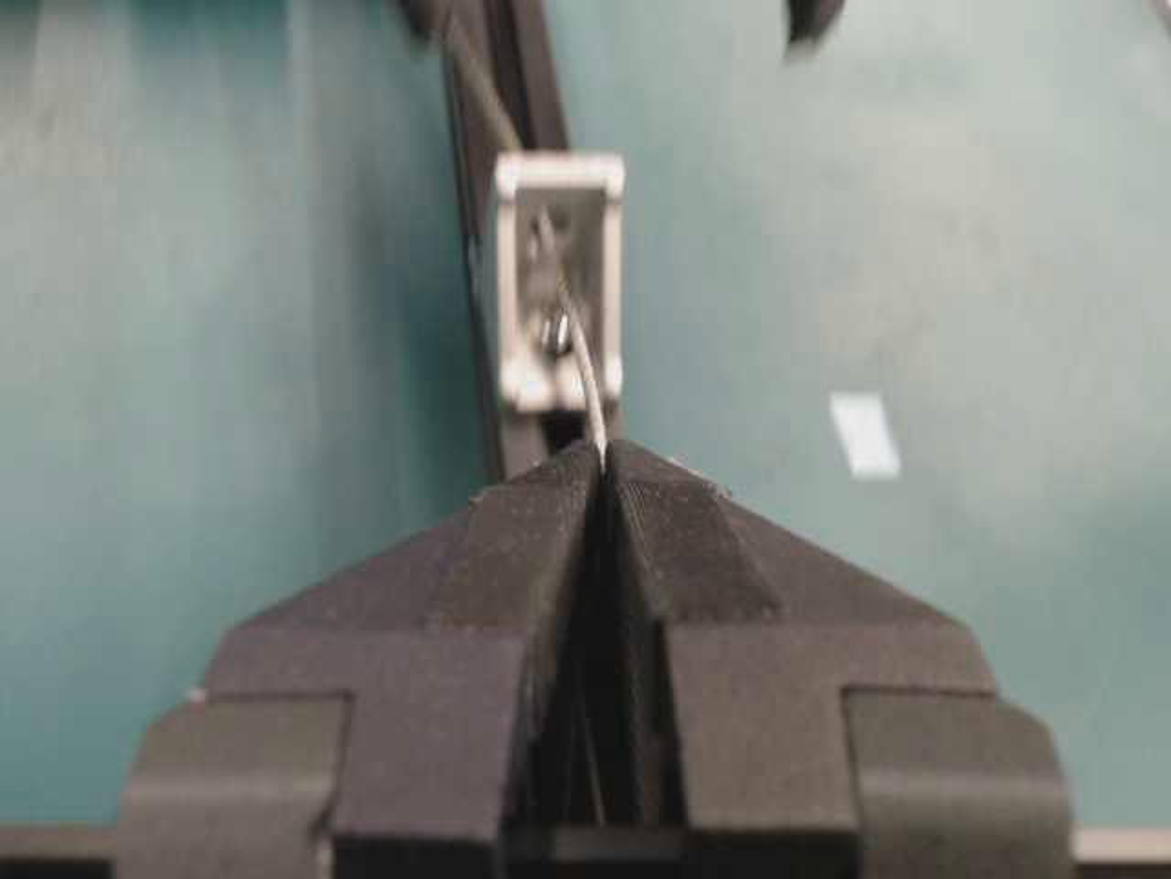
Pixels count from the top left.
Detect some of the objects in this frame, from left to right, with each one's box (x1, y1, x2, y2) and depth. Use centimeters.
1. silver metal bracket: [479, 152, 626, 414], 17.0 cm
2. white paper piece: [829, 392, 902, 480], 22.8 cm

